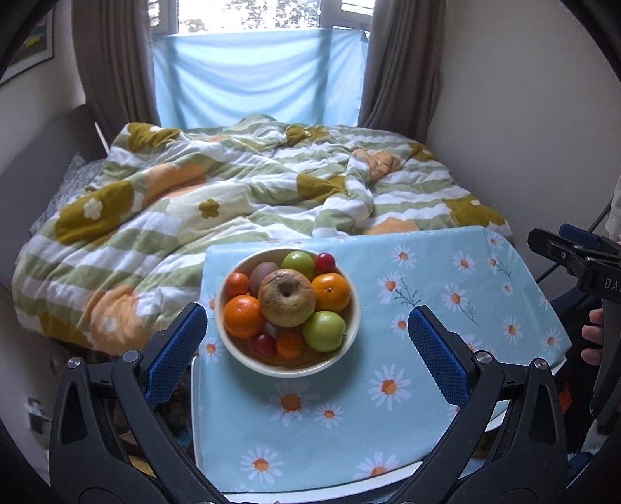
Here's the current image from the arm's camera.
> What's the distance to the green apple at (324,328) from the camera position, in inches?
10.6in
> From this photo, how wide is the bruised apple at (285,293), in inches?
2.6in
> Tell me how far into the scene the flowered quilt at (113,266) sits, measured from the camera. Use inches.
20.6in
